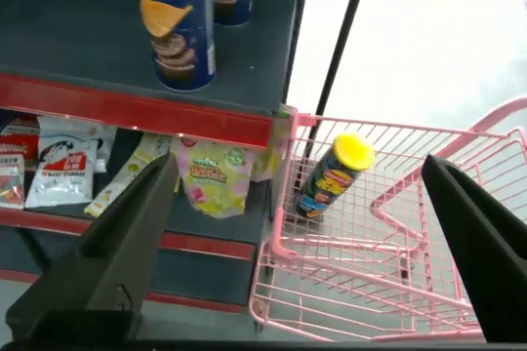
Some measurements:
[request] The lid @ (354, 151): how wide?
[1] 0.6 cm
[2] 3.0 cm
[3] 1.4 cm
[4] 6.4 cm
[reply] [4] 6.4 cm
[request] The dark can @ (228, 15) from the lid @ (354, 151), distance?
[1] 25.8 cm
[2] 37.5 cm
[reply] [1] 25.8 cm
